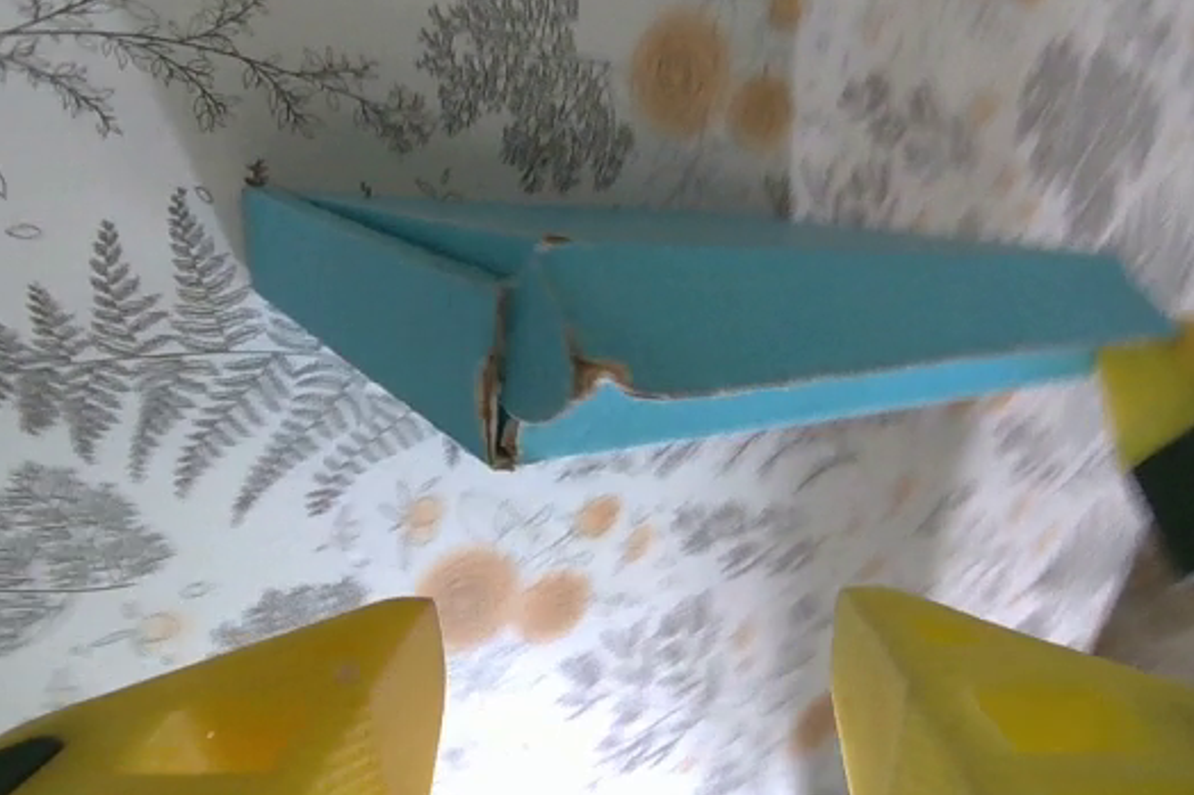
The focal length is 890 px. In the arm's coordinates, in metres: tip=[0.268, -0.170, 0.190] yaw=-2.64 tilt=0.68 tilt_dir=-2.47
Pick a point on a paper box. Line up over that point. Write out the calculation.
Paper box: pixel (548, 331)
Where the gripper would land: (197, 269)
Gap right in the image ~ 0.015 m
Gap up in the image ~ 0.019 m (measured in the arm's xy plane; from this camera angle, the point appears below the landing spot)
Image right, in the arm's axes = (cos(yaw), sin(yaw)) = (cos(-2.64), sin(-2.64)) = (-0.877, -0.481)
Image up, in the arm's axes = (-sin(yaw), cos(yaw)) = (0.481, -0.877)
Move = gap right * image right + gap up * image up = 0.015 * (-0.877, -0.481) + 0.019 * (0.481, -0.877) = (-0.004, -0.024) m
Goal = tip + move = (0.268, -0.170) + (-0.004, -0.024) = (0.264, -0.194) m
Distance to move = sqrt((-0.004)**2 + (-0.024)**2) = 0.024 m
Lined up before moving (within 0.02 m)? 0.024 >= 0.02, so no
